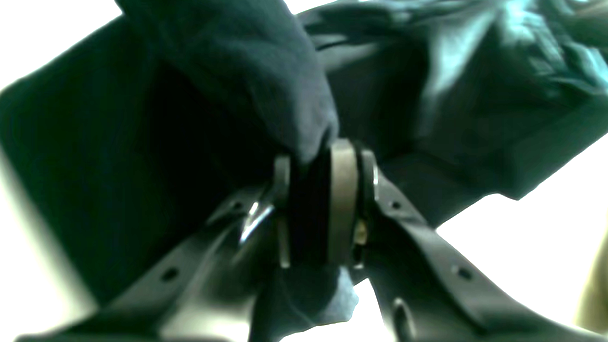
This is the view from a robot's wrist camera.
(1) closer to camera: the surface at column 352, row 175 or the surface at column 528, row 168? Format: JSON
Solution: {"result": "surface at column 352, row 175"}
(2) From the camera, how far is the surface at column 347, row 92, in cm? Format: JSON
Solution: {"result_cm": 18.6}
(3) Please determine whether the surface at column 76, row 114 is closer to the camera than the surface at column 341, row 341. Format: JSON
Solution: {"result": true}
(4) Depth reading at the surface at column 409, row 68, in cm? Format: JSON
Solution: {"result_cm": 19.3}
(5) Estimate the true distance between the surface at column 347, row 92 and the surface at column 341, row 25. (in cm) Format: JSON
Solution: {"result_cm": 4.3}
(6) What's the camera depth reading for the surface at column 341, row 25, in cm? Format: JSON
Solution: {"result_cm": 18.8}
